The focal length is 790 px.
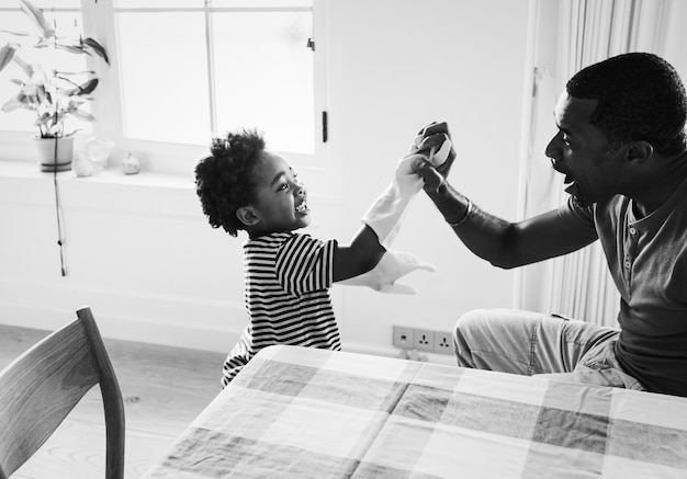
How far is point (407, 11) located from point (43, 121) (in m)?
1.43

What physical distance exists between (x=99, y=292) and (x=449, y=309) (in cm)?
138

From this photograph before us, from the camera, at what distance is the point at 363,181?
8.51ft

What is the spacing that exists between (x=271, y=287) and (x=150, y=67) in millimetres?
1549

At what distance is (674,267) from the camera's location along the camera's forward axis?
1.45 metres

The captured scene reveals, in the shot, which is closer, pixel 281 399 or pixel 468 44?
pixel 281 399

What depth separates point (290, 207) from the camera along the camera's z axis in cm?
176

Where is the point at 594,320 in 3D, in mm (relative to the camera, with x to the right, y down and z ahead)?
(791, 256, 2482)

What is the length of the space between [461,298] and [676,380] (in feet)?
3.67

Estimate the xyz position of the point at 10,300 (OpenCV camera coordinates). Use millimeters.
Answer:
(-1362, 251, 3217)

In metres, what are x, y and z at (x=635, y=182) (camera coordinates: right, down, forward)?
(0.57, -0.11, 1.54)

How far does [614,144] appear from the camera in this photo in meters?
1.51

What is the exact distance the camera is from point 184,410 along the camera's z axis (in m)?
2.56

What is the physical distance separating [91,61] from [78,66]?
91 mm

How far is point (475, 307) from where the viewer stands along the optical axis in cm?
260

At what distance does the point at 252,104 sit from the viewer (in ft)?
9.27

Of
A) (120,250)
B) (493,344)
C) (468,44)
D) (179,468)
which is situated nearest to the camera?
(179,468)

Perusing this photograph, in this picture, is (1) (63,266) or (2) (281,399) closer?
(2) (281,399)

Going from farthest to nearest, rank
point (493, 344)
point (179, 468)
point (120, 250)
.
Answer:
point (120, 250)
point (493, 344)
point (179, 468)

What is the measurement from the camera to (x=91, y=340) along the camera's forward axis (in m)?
1.31

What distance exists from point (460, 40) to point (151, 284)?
1469 mm

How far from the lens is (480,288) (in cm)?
257

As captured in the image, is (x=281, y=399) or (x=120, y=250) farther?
(x=120, y=250)
